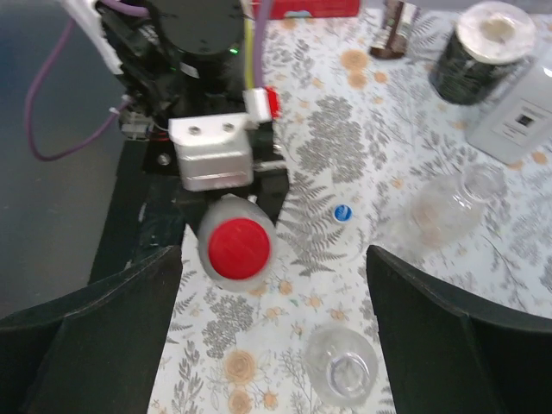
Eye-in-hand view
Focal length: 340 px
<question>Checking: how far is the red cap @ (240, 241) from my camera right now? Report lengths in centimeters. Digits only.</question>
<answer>16.6</answer>
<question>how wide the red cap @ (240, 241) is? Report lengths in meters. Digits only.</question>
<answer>0.030</answer>
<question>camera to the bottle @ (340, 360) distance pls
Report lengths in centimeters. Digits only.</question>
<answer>42.7</answer>
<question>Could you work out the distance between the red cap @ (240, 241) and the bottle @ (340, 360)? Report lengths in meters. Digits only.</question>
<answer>0.328</answer>
